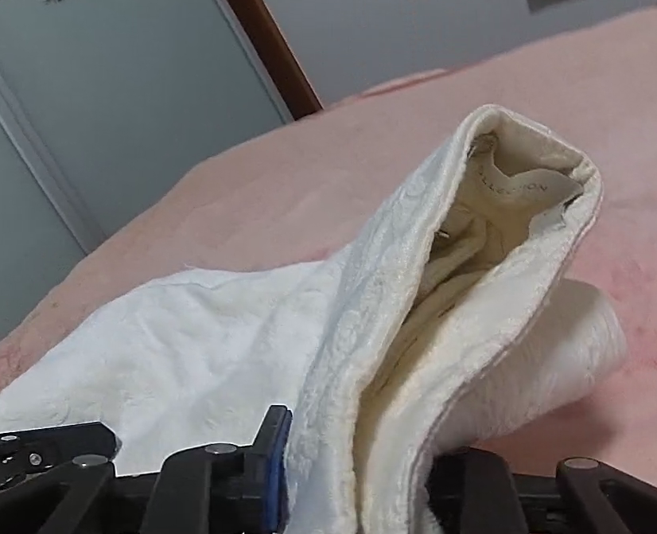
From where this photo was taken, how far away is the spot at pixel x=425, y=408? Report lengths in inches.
4 in or so.
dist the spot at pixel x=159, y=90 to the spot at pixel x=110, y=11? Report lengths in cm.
Estimated: 23 cm.
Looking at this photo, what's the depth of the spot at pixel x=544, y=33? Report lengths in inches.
That's 51 in.
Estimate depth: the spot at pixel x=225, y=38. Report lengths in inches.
Depth: 60 in.
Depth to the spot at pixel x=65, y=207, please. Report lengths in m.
Around 1.07 m.
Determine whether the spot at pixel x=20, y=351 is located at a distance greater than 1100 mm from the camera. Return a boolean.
false
